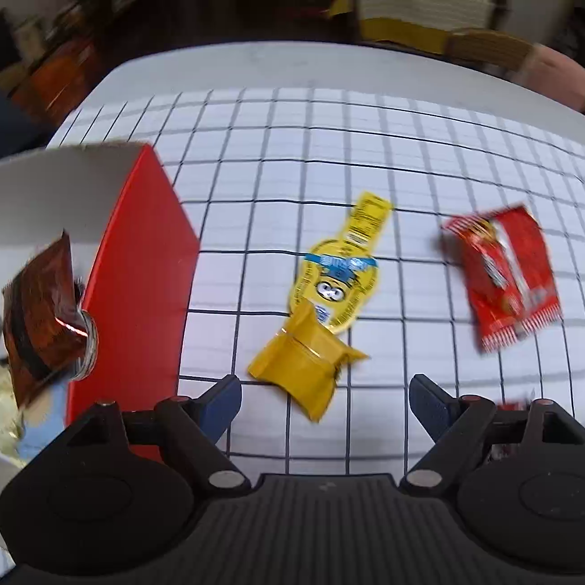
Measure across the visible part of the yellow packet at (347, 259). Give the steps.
Real size ≈ 4.8 cm
Edges: (316, 244), (377, 275)
Size in the image = √((377 - 316)² + (275 - 244)²) = 68 px
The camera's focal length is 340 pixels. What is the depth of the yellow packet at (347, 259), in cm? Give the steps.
Distance = focal length × real size / size in the image = 340 × 4.8 / 68 = 24.0 cm
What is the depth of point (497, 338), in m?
0.222
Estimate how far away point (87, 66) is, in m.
1.288
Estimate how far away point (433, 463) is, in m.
0.064
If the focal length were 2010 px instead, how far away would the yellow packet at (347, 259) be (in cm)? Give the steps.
Distance = focal length × real size / size in the image = 2010 × 4.8 / 68 = 141.9 cm
